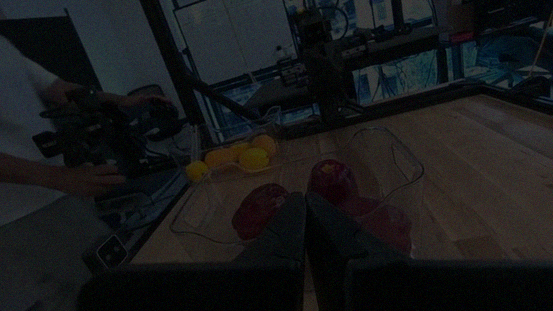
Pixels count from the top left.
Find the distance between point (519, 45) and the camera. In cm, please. about 243.9 centimeters
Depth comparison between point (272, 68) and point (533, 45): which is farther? point (272, 68)
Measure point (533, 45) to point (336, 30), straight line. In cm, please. about 271.1 centimeters
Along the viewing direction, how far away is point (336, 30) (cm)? about 60.7 centimeters
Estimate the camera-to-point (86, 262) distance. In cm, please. about 39.3 centimeters
